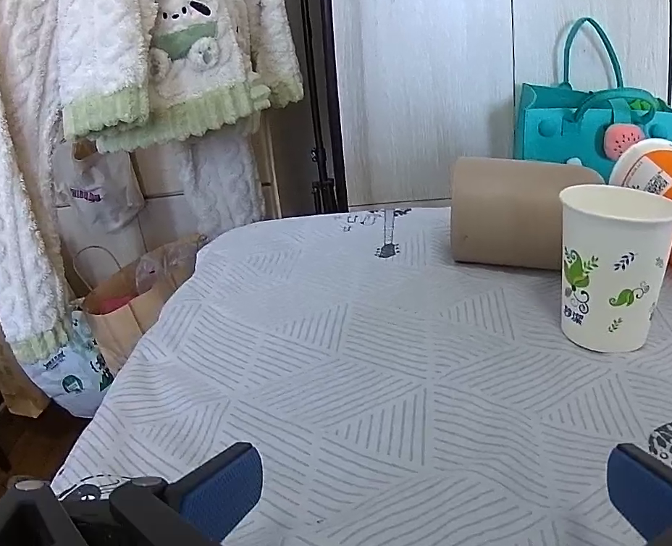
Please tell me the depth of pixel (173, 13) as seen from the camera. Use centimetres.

65.6

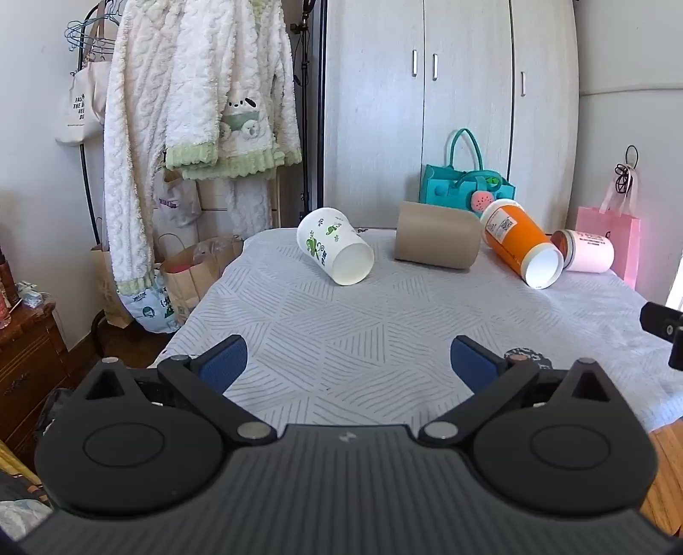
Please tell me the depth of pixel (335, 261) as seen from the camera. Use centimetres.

32.5

